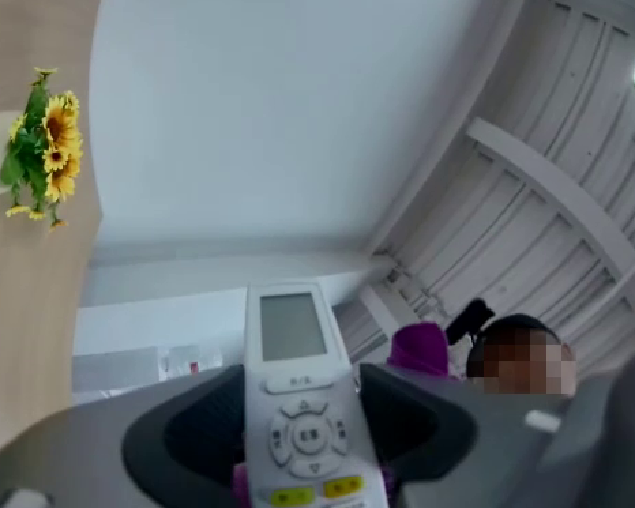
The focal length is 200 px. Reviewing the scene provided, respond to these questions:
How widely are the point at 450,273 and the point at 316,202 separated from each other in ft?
4.346

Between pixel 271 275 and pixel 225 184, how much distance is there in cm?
57.6

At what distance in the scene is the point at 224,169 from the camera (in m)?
0.801

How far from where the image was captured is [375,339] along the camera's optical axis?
2218 mm

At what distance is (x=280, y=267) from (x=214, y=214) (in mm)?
517

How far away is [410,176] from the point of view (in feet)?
4.920

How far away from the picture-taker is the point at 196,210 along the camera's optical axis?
849 mm

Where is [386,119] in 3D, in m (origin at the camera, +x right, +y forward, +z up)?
(0.397, 1.031, 0.750)

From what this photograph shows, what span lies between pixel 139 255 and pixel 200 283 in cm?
35.4

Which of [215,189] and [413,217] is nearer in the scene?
[215,189]

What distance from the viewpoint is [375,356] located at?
2243mm

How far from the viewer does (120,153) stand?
0.511 meters

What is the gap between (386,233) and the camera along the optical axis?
5.624 feet

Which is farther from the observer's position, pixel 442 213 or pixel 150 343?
pixel 442 213

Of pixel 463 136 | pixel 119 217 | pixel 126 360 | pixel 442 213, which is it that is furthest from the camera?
pixel 442 213

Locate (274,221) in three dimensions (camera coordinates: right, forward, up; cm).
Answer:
(-24.5, 116.0, 19.2)

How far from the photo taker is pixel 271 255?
1.308m
